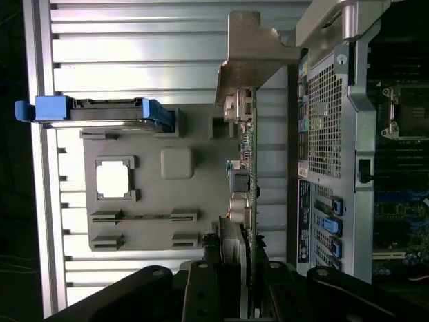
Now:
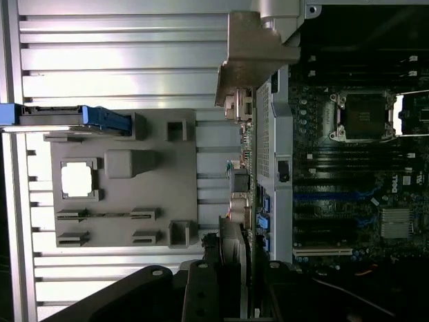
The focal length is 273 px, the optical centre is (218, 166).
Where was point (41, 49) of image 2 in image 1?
[71, 40]
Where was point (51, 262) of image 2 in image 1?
[83, 267]
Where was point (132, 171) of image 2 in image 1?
[191, 171]
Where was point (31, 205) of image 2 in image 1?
[62, 206]
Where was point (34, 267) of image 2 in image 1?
[65, 271]
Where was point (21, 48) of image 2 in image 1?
[52, 38]
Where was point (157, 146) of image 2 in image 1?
[199, 143]
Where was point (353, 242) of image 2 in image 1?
[404, 245]
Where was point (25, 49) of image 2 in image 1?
[56, 40]
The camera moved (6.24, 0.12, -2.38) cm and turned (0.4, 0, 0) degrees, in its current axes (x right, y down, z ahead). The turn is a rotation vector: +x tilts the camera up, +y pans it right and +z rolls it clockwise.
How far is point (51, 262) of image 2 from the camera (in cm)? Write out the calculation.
Same point in image 1: (83, 267)
Lens distortion: small
With the camera's turn undone = (83, 267) rotated by (-0.4, 0, 0) degrees = (83, 269)
Parallax in x = 83 - 51 = 32 px
Pixels from centre = 83 - 218 = -135 px
Depth = (focal length · move right - pixels from centre · move ahead) / parallax = (273 · 6.24 - (-135) · (-2.38)) / 32 = (1703.52 - 321.3) / 32 = 1382.22 / 32 = 43.2 cm
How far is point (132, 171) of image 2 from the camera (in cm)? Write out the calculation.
Same point in image 1: (191, 171)
Lens distortion: small
With the camera's turn undone = (191, 171) rotated by (-0.4, 0, 0) degrees = (191, 173)
Parallax in x = 191 - 132 = 59 px
Pixels from centre = 191 - 218 = -27 px
Depth = (focal length · move right - pixels from centre · move ahead) / parallax = (273 · 6.24 - (-27) · (-2.38)) / 59 = (1703.52 - 64.26) / 59 = 1639.26 / 59 = 27.8 cm
